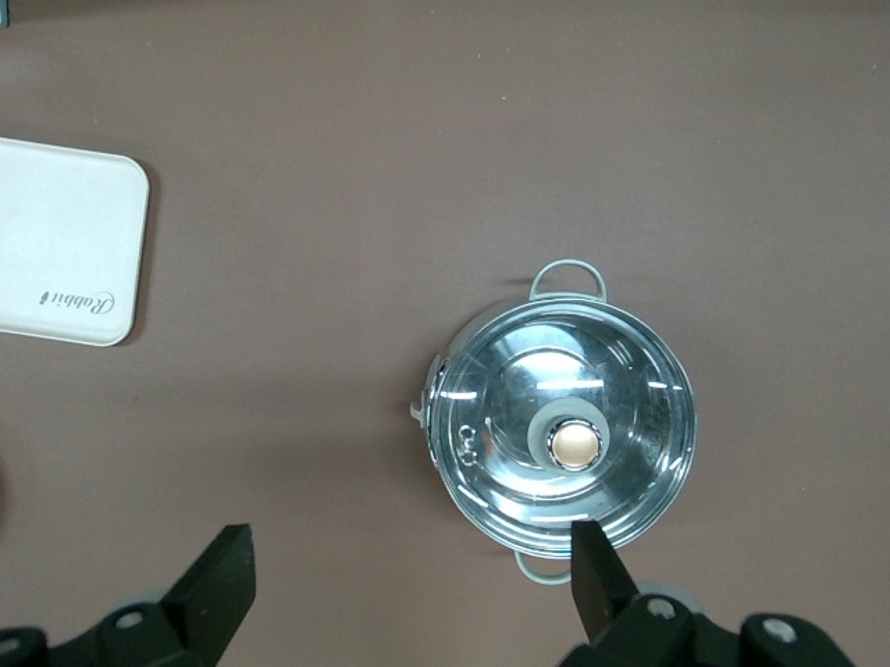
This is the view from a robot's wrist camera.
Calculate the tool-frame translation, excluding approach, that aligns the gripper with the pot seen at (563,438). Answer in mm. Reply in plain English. The gripper should go 108 mm right and 57 mm down.
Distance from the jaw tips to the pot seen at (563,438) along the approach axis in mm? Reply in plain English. It's 272 mm.
